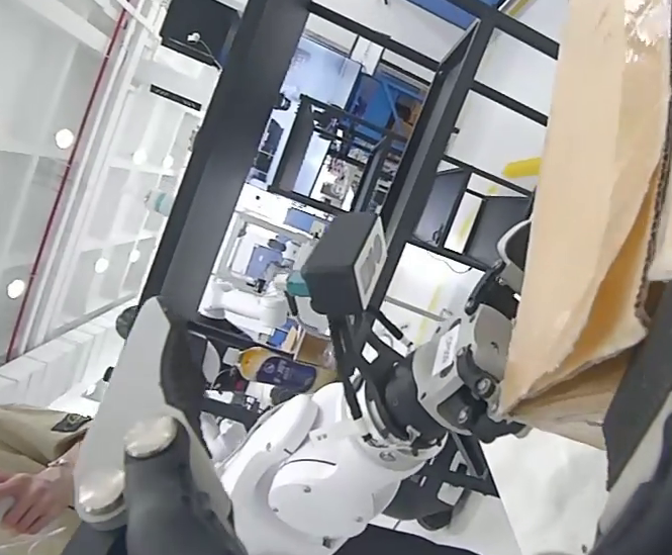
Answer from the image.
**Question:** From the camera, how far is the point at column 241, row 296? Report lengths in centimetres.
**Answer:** 165.2 centimetres.

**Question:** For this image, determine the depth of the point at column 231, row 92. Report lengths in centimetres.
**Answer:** 78.4 centimetres.

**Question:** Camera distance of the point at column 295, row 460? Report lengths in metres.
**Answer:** 0.367 metres.

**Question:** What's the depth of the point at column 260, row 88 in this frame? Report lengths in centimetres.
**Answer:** 91.7 centimetres.

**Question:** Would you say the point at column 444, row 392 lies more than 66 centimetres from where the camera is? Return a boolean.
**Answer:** False

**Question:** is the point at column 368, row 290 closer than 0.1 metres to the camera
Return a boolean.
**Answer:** False

